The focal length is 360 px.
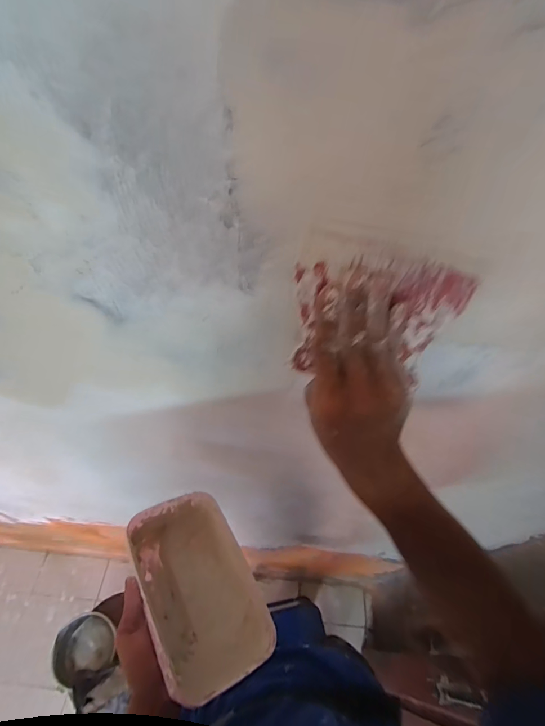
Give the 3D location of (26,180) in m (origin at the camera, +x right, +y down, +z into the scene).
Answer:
(-0.146, -0.109, 0.214)

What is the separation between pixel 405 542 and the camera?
0.295 metres

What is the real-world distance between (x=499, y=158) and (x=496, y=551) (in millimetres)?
941

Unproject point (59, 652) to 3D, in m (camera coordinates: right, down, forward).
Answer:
(-0.664, 0.904, 1.119)

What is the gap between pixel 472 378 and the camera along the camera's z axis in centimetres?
33.6

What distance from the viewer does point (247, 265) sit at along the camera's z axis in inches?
9.87

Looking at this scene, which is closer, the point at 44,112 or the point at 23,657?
the point at 44,112

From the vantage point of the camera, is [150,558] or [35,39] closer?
[35,39]

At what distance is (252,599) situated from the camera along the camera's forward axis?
0.402 m

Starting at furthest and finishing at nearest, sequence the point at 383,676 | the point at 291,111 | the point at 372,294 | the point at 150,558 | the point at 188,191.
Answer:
1. the point at 383,676
2. the point at 150,558
3. the point at 372,294
4. the point at 188,191
5. the point at 291,111

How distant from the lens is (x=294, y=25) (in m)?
0.152

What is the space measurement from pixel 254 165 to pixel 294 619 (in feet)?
4.587

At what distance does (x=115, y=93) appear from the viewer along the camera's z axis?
0.174 meters

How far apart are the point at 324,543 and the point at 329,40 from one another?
43.16 inches

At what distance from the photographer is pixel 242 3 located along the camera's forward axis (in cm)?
14.5

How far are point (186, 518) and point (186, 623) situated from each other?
0.373 ft

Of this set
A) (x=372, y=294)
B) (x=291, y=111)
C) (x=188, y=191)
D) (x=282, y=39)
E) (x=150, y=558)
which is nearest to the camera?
(x=282, y=39)

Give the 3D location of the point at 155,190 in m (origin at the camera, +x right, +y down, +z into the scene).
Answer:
(-0.069, -0.101, 0.211)

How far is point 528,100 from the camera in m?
0.166

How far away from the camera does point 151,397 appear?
41.0 centimetres

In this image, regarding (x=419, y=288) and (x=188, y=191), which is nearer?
(x=188, y=191)

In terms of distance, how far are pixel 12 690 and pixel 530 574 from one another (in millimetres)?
1944

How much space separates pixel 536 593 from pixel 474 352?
2.530ft
